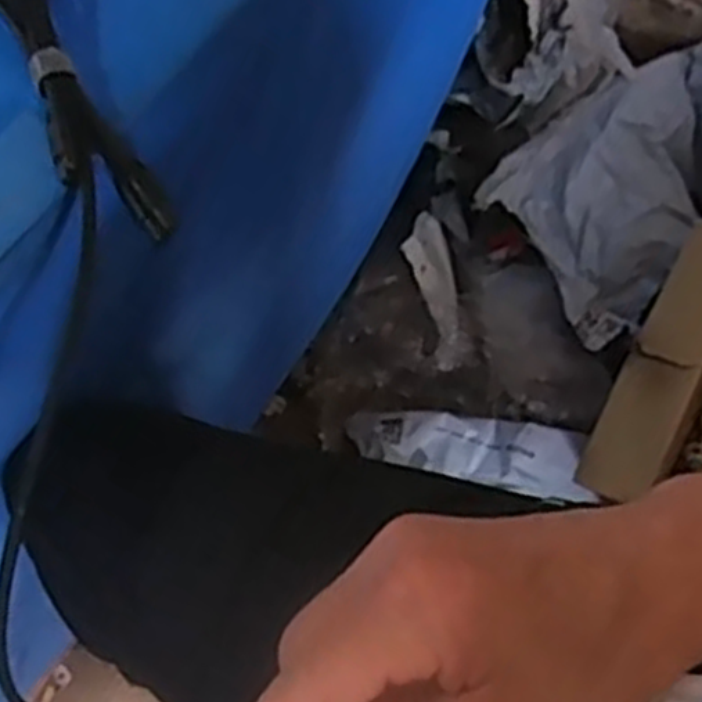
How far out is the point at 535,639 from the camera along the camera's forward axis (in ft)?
0.829

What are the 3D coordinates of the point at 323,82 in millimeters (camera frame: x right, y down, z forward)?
(-18, -156, 646)

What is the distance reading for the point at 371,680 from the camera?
0.259m

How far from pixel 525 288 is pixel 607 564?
78.4 centimetres

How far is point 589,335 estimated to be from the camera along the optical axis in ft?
3.297

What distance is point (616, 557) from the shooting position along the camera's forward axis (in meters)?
0.272

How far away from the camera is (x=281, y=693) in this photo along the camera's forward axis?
270 mm

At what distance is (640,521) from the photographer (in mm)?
284

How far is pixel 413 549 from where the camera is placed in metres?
0.262

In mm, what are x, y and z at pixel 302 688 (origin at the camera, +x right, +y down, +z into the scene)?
(-13, 90, 265)

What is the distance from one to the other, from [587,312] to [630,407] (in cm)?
13.7

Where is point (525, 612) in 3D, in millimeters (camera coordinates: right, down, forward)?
(43, 65, 252)

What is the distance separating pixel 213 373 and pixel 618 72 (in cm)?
47.4

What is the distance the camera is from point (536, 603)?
0.253 meters

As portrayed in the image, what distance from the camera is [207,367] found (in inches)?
28.95

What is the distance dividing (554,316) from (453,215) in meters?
0.147
